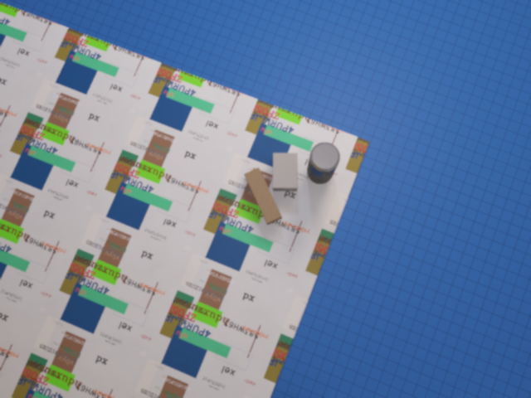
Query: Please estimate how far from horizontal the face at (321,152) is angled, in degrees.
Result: 0°
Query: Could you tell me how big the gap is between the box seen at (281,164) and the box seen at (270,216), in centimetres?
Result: 0.7 cm
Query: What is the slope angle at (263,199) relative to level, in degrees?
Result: 0°
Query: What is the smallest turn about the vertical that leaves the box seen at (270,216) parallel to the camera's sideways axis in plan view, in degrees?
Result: 65°
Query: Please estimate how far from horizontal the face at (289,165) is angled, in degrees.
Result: 0°
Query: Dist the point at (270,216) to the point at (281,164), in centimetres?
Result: 10.3 cm
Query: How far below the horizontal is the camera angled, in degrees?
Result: 81°
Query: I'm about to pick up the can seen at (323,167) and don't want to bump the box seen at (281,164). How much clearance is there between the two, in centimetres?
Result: 1.9 cm
